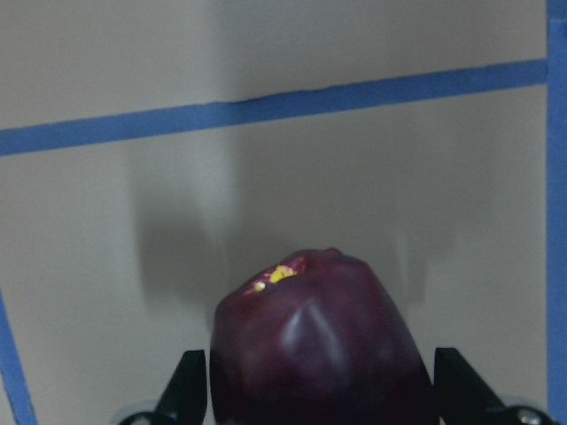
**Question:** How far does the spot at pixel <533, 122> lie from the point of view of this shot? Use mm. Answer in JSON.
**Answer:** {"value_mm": 167}

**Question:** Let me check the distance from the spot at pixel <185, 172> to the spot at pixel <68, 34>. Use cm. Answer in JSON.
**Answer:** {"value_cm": 6.6}

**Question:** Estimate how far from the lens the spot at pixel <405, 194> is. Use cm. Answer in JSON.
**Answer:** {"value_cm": 17.0}

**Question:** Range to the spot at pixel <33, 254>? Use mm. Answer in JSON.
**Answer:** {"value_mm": 172}

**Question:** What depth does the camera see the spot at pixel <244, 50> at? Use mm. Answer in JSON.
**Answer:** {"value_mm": 158}

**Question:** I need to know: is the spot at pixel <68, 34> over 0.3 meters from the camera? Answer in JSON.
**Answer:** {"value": false}

